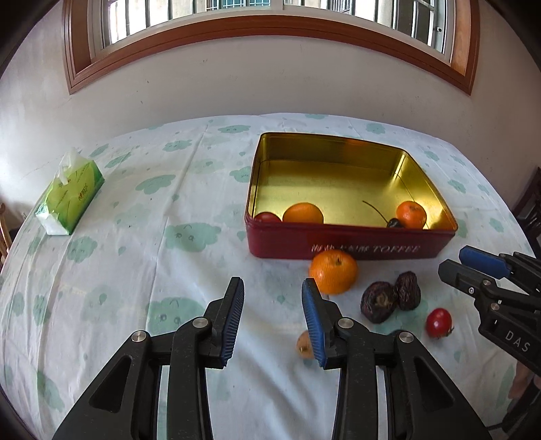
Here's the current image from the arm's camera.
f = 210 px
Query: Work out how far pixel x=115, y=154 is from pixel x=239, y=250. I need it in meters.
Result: 0.422m
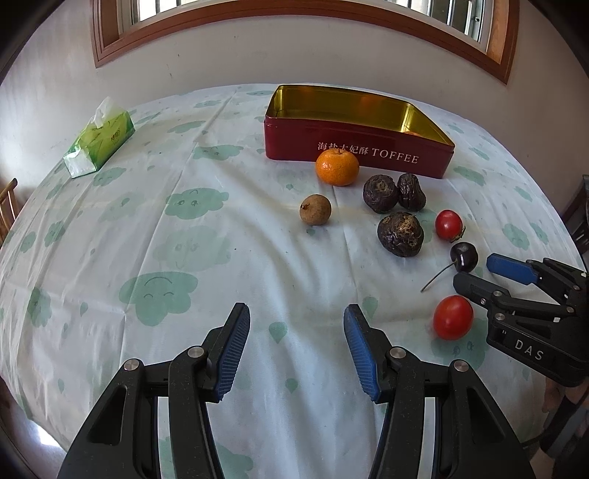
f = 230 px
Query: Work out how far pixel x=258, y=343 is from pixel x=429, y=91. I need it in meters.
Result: 0.862m
